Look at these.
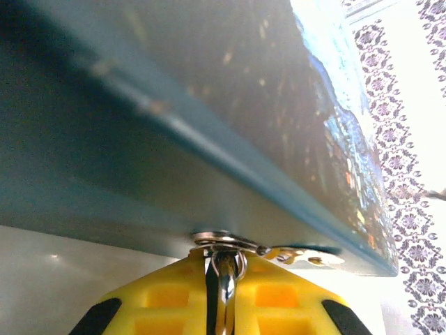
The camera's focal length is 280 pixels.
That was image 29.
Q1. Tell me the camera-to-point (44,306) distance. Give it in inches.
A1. 3 in

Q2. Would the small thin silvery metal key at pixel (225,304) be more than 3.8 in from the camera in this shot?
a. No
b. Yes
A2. a.

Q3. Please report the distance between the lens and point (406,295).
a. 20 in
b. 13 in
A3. a.

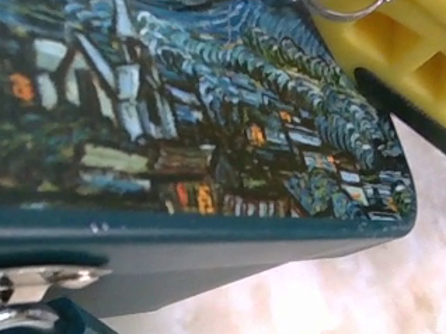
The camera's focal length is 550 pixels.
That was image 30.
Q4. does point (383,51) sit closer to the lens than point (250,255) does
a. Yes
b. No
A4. b.

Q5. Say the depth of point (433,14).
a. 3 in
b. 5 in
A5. a.

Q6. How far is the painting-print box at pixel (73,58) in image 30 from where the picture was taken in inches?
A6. 2 in

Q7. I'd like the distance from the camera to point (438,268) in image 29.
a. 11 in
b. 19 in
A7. b.

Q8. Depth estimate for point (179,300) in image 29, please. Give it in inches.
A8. 3 in

